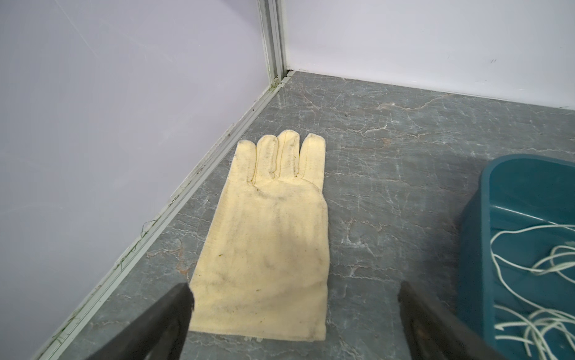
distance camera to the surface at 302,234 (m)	0.224
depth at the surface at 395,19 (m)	0.356
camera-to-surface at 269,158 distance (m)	0.292
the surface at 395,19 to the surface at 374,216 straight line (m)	0.334
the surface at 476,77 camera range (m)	0.358
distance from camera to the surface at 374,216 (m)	0.237
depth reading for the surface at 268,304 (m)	0.191
